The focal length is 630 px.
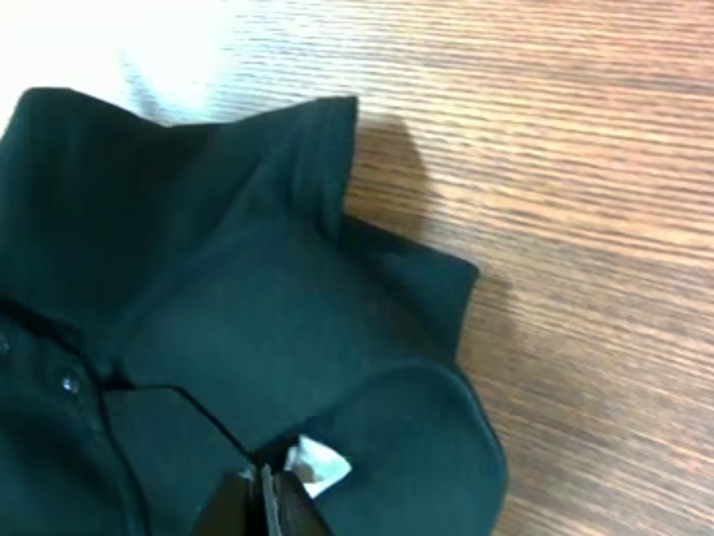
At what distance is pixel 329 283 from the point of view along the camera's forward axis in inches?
8.19

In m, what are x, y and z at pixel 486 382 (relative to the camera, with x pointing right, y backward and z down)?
(0.042, -0.217, 0.038)

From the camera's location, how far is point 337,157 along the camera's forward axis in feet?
0.713

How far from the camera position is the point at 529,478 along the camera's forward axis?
0.211 metres

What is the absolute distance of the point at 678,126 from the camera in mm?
207

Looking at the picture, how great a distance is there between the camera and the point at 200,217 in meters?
0.230

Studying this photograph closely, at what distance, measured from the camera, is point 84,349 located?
0.235m

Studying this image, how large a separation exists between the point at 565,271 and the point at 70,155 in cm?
18.5

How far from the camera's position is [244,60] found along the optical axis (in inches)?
10.04

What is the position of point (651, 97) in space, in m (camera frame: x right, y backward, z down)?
(0.090, -0.210, -0.053)

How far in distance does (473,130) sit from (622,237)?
5.9cm

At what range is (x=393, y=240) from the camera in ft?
0.742

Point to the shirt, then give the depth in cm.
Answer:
(190, 310), 22.2 cm

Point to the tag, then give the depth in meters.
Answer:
(318,469), 0.212 meters

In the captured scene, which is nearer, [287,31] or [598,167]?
[598,167]

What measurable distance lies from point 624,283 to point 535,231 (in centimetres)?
3.1

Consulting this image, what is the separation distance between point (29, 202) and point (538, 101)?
0.625ft

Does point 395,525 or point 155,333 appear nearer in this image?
point 395,525
